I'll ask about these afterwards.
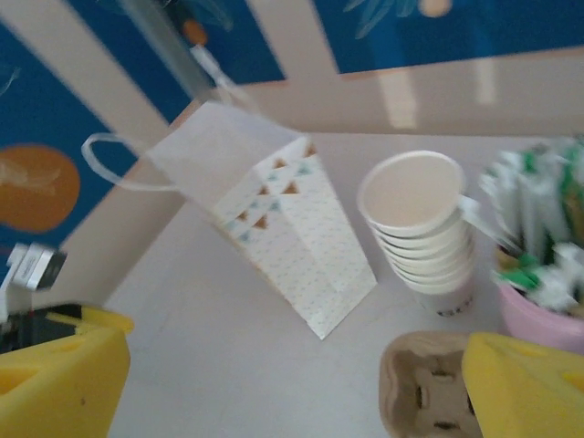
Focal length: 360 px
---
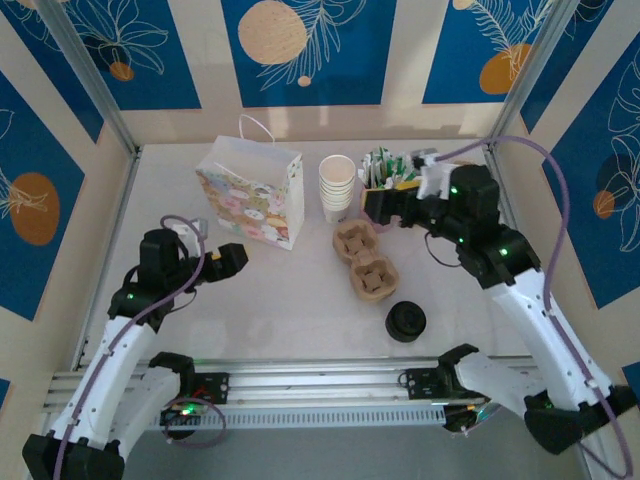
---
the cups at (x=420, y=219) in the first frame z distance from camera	31cm
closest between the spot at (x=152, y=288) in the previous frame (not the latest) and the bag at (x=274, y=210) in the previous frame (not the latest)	The bag at (x=274, y=210) in the previous frame (not the latest)
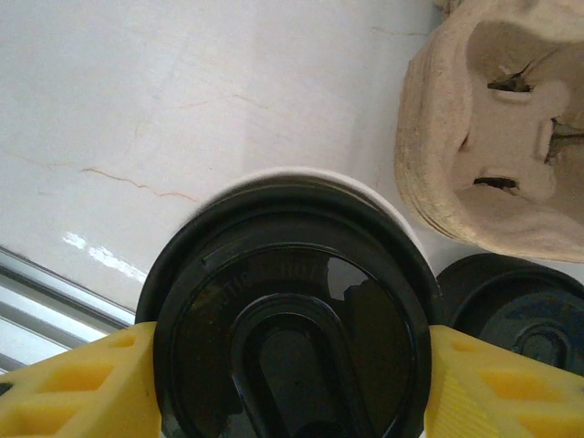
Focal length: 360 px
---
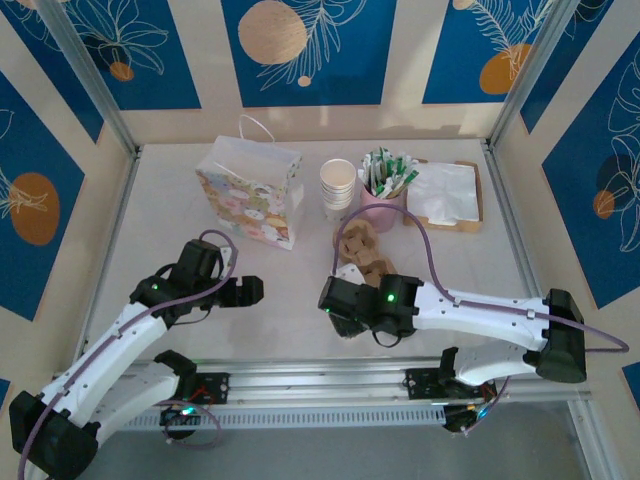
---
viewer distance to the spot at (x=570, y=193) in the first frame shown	24cm
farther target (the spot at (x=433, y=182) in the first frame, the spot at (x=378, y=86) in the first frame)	The spot at (x=378, y=86) in the first frame
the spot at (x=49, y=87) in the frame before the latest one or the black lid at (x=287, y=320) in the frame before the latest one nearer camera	The black lid at (x=287, y=320) in the frame before the latest one
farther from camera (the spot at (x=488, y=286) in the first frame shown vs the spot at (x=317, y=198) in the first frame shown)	The spot at (x=488, y=286) in the first frame shown
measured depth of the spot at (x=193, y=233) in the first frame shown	76cm
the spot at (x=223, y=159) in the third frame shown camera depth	21cm
